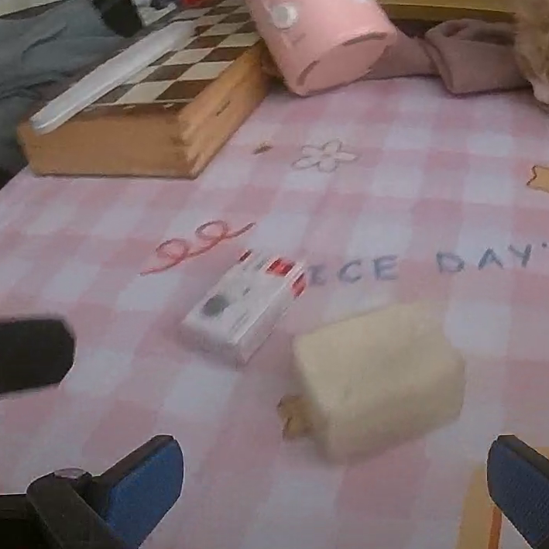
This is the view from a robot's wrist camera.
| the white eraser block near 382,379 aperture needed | 5.5 centimetres |
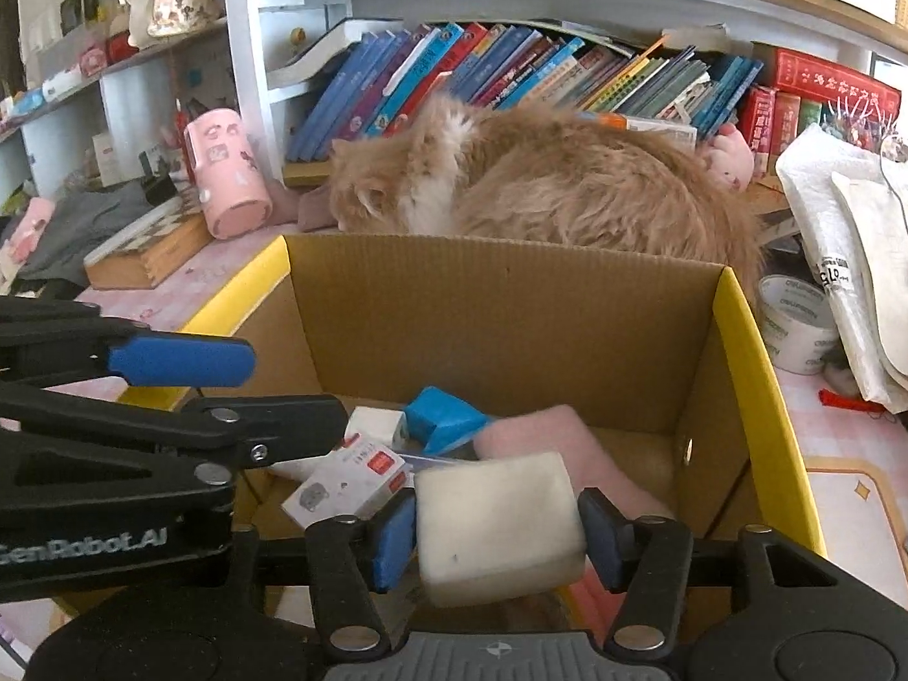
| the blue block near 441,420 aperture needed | 3.3 centimetres |
